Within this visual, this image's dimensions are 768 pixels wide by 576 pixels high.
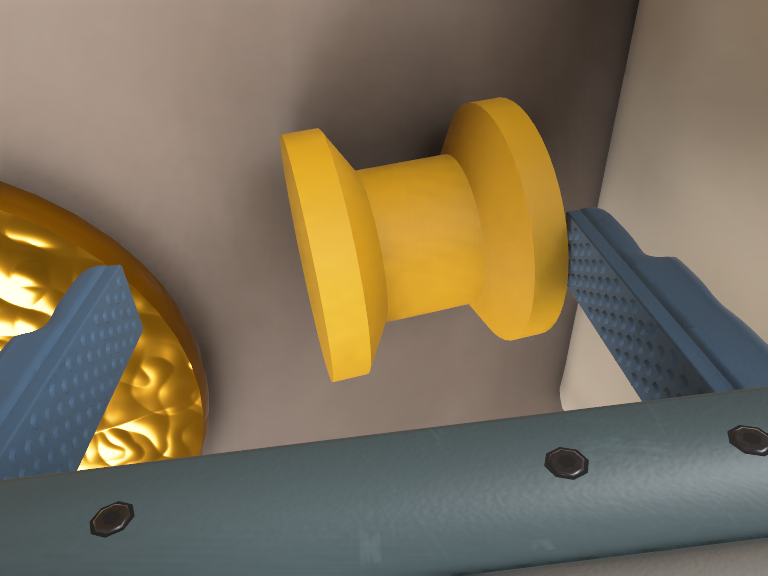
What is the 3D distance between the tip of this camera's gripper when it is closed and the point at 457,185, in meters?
0.04

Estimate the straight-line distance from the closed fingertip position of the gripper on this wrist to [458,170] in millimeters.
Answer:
40

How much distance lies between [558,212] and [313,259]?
0.198 feet

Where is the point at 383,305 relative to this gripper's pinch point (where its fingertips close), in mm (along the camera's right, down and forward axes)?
(9, 9, 0)

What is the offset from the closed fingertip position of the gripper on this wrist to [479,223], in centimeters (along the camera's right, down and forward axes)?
(3.4, -1.2, 0.1)

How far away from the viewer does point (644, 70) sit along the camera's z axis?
0.649 feet

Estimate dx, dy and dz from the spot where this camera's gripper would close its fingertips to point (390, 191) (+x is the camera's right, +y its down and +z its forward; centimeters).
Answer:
(1.1, -2.1, 0.1)

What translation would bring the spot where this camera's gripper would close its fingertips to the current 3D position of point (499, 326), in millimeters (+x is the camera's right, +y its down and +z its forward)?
(42, 15, 20)

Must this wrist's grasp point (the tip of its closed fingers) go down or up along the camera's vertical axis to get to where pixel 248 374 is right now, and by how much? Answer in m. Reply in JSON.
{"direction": "down", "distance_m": 0.037}

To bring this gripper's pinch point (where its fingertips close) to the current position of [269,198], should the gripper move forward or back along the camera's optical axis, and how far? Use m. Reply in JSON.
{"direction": "forward", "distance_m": 0.041}

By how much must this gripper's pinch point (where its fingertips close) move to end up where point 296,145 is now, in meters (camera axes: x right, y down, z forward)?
(-0.013, -0.031, -0.006)

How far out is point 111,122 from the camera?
0.18m

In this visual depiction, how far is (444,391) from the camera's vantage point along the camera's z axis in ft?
0.87

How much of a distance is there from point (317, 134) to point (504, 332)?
0.251 ft

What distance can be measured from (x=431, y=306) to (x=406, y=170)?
0.123ft

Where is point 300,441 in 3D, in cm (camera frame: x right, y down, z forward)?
(-3.4, 6.3, 26.0)

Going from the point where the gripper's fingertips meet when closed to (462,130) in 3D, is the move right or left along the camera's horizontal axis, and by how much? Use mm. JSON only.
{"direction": "right", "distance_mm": 31}

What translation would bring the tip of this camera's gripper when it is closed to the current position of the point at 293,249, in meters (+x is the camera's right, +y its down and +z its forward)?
(-0.022, -0.009, 0.052)

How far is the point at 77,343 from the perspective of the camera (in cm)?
13.0

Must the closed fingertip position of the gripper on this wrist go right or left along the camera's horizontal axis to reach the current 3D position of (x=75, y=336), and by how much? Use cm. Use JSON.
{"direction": "left", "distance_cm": 5.4}
